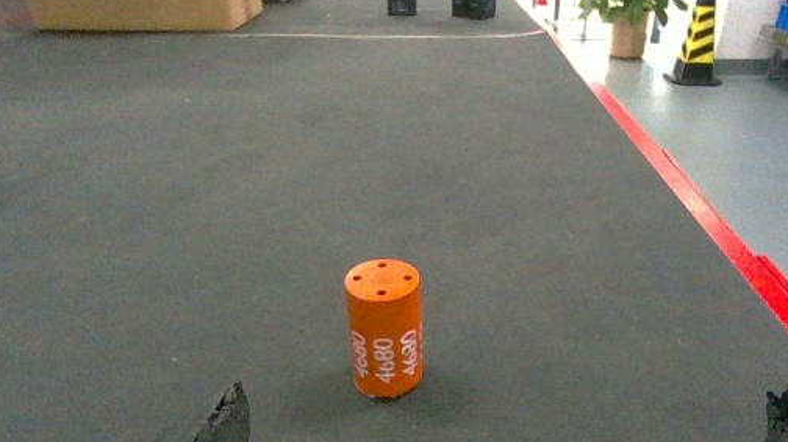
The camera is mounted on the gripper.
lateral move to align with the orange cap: left by 5 cm
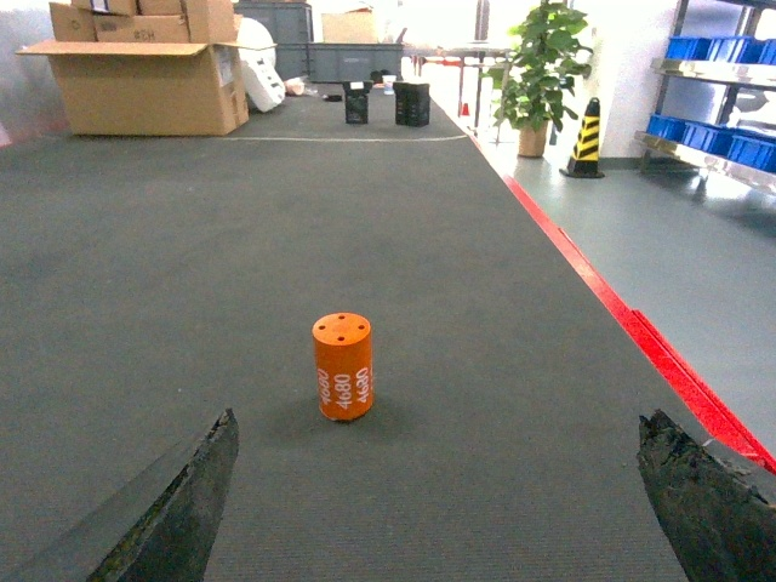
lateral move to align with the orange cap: left by 5 cm
